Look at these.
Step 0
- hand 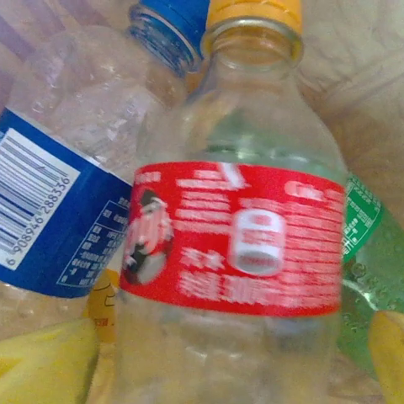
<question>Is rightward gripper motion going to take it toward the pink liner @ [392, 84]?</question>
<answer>Yes</answer>
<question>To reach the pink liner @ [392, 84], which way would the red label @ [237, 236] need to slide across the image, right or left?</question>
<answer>right</answer>
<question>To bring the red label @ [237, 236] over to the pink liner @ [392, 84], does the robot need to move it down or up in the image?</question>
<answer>up</answer>
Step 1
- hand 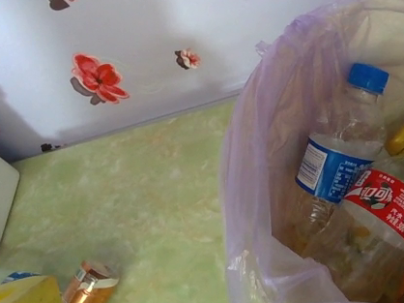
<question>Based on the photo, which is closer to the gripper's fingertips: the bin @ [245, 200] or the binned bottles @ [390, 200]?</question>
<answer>bin</answer>
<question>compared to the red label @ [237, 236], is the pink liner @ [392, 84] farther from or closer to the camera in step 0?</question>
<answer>farther</answer>
